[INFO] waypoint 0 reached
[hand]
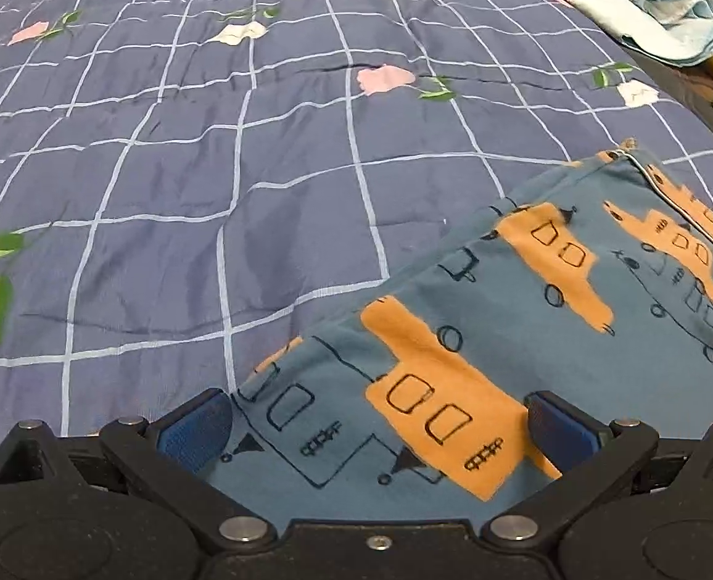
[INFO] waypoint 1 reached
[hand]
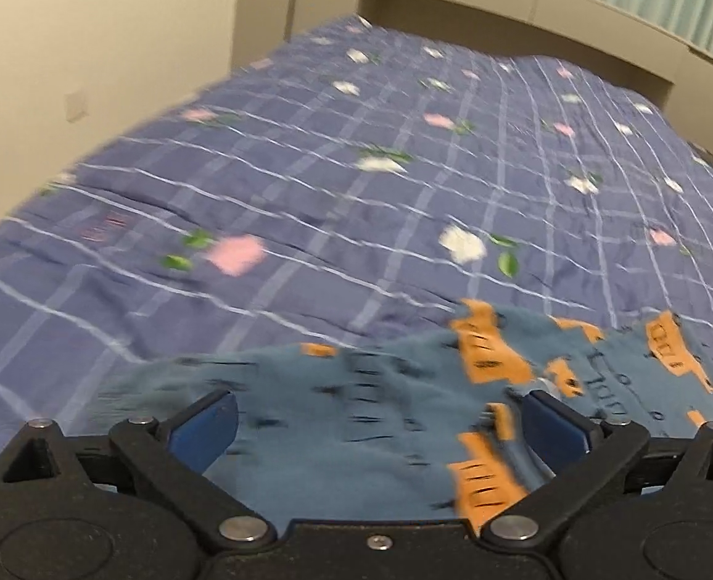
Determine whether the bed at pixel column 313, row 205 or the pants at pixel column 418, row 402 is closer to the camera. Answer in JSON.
{"estimate": "pants"}
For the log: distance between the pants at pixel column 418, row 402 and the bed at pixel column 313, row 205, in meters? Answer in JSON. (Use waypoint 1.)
{"estimate_m": 0.220}
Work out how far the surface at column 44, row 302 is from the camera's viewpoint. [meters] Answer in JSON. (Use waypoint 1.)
{"estimate_m": 0.267}
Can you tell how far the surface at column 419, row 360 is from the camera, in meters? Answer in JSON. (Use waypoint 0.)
{"estimate_m": 0.151}
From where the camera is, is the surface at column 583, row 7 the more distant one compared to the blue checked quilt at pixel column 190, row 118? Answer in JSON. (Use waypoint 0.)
{"estimate": true}
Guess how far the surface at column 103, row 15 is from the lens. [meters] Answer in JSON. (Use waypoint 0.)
{"estimate_m": 0.335}
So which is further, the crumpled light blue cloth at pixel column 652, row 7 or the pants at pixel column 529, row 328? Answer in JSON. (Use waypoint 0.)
{"estimate": "crumpled light blue cloth"}
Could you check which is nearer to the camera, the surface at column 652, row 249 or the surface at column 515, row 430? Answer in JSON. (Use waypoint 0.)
{"estimate": "surface at column 515, row 430"}
